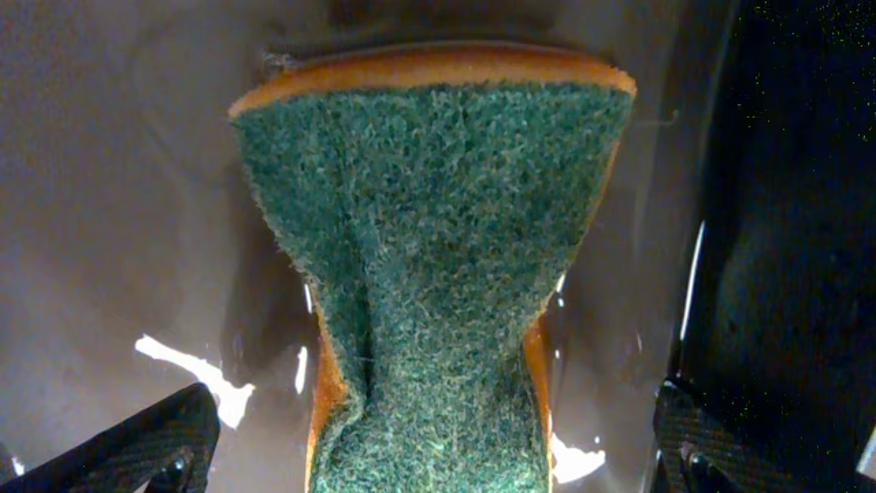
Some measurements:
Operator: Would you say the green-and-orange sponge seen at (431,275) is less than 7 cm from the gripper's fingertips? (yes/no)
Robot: yes
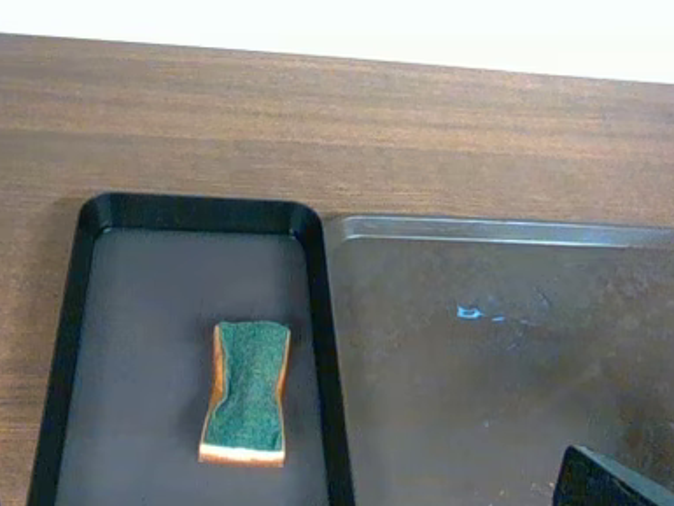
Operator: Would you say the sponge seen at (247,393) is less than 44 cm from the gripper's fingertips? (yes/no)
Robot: yes
